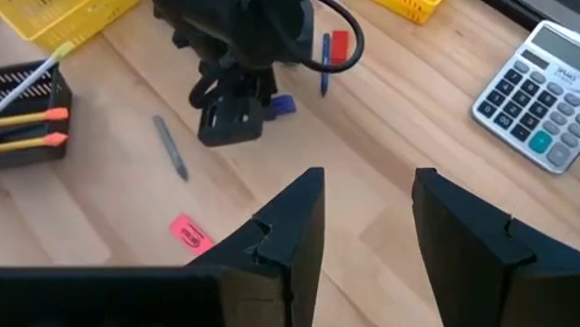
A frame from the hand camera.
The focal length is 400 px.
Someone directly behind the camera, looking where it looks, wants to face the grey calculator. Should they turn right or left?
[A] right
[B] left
A
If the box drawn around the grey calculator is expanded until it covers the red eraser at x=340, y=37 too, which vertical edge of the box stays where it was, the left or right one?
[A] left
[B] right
B
